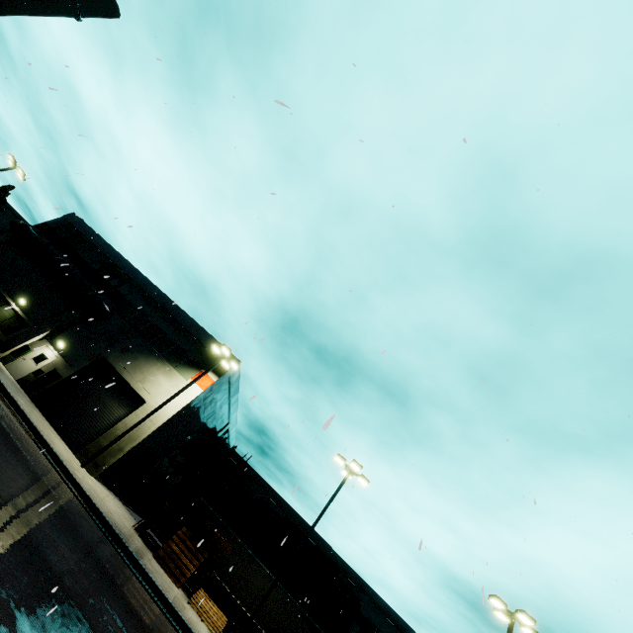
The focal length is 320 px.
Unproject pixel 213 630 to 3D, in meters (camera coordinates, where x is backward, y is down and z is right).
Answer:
(-13.62, 13.51, -4.45)

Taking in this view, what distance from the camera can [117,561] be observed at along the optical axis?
10.4m

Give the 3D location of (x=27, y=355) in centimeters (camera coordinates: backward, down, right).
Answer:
(-2150, 265, -1965)

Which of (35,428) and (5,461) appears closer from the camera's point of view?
(5,461)

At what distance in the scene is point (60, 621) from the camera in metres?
4.83

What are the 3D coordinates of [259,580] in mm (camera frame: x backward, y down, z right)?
(-21766, 18127, -3911)

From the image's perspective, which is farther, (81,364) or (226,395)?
(226,395)

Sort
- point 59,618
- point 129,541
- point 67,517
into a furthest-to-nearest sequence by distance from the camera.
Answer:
point 129,541 → point 67,517 → point 59,618

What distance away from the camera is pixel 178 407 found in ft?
69.5

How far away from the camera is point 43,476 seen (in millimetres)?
10109

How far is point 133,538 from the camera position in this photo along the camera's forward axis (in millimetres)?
14188

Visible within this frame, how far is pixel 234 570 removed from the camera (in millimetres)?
21828

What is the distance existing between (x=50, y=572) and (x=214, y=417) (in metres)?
23.1

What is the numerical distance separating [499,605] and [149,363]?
2556 centimetres

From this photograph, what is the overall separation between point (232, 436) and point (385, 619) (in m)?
25.2

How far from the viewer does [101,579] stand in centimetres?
779

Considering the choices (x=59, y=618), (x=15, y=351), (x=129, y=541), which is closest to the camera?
(x=59, y=618)

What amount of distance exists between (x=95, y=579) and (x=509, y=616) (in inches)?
805

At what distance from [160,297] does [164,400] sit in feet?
30.3

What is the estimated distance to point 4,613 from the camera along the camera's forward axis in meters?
3.87

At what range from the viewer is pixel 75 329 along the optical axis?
76.5 feet

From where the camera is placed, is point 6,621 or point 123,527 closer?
point 6,621

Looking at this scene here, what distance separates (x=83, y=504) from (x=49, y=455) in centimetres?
277
